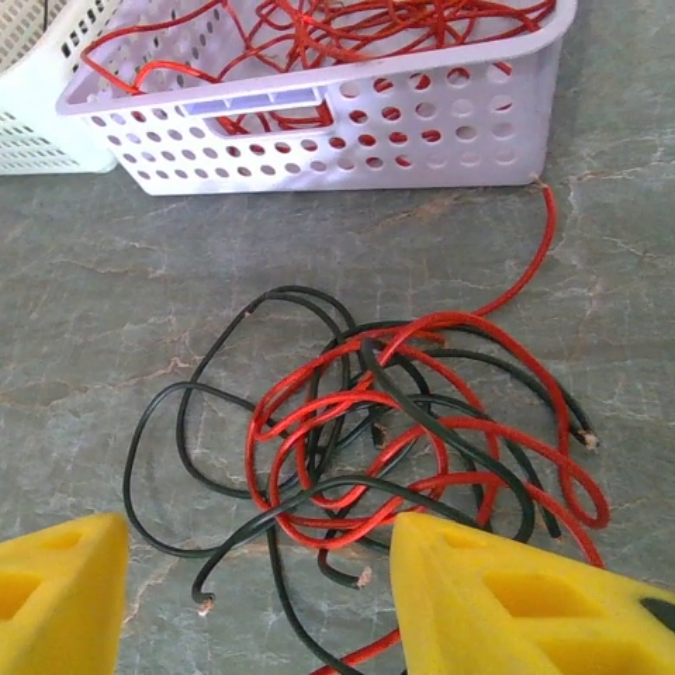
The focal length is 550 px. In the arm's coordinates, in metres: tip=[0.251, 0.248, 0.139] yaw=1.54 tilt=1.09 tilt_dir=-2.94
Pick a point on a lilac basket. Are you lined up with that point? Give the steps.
Lilac basket: at (367, 120)
Spot straight below the gripper: (407, 618)
Error right in the picture ≈ 0.023 m, after correcting for the viewing angle (in raw pixels, the point is left of the landing spot)
Error up in the picture ≈ 0.191 m
Picture right, in the arm's axes = (cos(yaw), sin(yaw)) = (cos(1.54), sin(1.54)) = (0.031, 1.000)
Picture up, in the arm's axes = (-sin(yaw), cos(yaw)) = (-1.000, 0.031)
Move = error right × picture right + error up × picture up = 0.023 × (0.031, 1.000) + 0.191 × (-1.000, 0.031) = (-0.190, 0.029) m
Target = tip + move = (0.251, 0.248) + (-0.190, 0.029) = (0.061, 0.277) m
Length of the move = √((-0.190)² + 0.029²) = 0.192 m
Lined up (within 0.02 m)? 0.192 ≥ 0.02, so no
